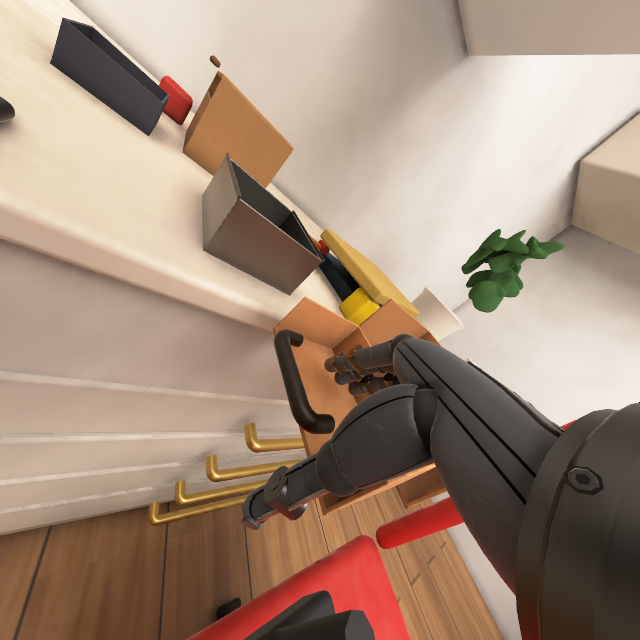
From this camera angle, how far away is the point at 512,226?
4.932 ft

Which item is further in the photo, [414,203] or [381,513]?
[381,513]

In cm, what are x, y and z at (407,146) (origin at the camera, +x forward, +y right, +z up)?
(93.8, 35.2, 69.8)

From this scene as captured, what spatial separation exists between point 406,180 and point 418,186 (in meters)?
0.081

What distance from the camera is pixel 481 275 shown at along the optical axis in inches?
36.72

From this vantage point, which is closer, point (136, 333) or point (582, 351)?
point (136, 333)

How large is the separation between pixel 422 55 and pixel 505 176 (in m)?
0.779

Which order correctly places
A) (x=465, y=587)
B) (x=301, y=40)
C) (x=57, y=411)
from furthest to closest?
(x=465, y=587), (x=301, y=40), (x=57, y=411)

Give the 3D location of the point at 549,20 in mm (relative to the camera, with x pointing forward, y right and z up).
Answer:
(555, 546, 713)

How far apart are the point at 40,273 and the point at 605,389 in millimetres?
2248

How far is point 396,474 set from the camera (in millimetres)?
74

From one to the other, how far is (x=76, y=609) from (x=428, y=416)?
879 mm

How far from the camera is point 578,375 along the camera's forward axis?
1.442 meters

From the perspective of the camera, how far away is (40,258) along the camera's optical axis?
0.514 ft

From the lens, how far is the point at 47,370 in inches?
8.69

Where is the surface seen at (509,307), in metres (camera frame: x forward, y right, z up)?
(1.783, 1.448, 0.096)

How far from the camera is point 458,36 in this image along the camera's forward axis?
74.8 cm

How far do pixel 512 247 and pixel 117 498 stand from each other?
1.269 m

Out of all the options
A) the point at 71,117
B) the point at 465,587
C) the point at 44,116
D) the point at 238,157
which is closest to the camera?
the point at 44,116

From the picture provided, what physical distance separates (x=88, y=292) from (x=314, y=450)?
0.683 ft

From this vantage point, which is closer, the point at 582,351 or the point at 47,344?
the point at 47,344

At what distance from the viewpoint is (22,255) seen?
0.500 feet

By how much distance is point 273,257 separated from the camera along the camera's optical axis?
9.75 inches
